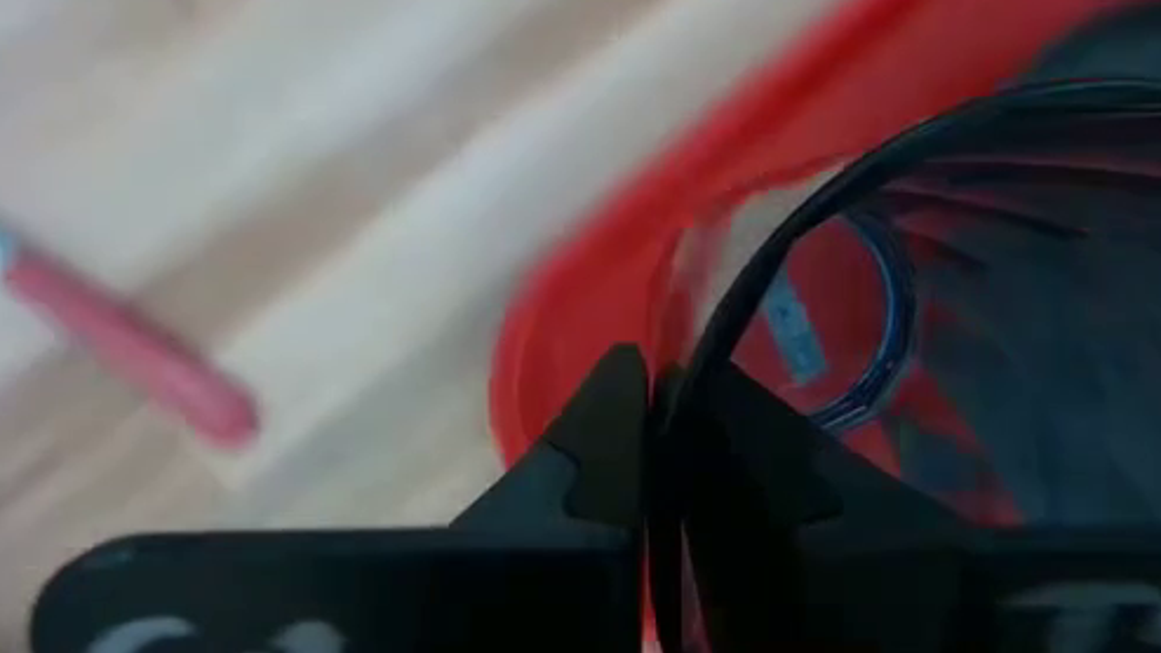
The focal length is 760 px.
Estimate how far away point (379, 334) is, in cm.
27.6
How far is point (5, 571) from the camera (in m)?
0.259
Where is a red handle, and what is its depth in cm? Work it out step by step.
Location: (139, 351)
Endpoints: (15, 260), (252, 433)
Size in pixels = sqrt((252 - 15)^2 + (433 - 260)^2) = 293 px
Physical size: about 10.1 cm
Depth = focal length * physical size / size in pixels = 760 * 10.1 / 293 = 26.2 cm
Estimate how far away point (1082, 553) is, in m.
0.035
